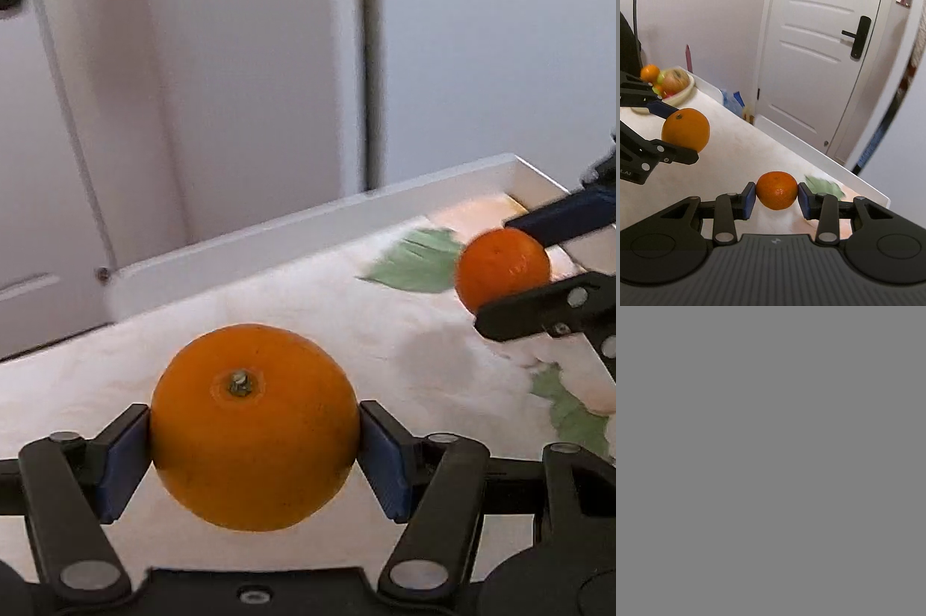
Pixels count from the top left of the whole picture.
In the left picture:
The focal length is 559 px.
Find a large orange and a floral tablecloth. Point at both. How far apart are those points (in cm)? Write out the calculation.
Large orange: pixel (256, 428), depth ≈ 12.1 cm
Floral tablecloth: pixel (413, 339), depth ≈ 27.9 cm
Difference in the image plane ≈ 8.1 cm
Depth difference = 27.9 − 12.1 = 15.8 cm
Total distance = √(difference in the image plane² + depth difference²) = √(8.1² + 15.8²) = 17.8 cm
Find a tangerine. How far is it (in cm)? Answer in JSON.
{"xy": [495, 261], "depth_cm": 18.5}
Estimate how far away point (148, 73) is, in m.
1.06
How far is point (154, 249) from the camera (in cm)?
133.8
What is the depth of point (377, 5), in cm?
32.6
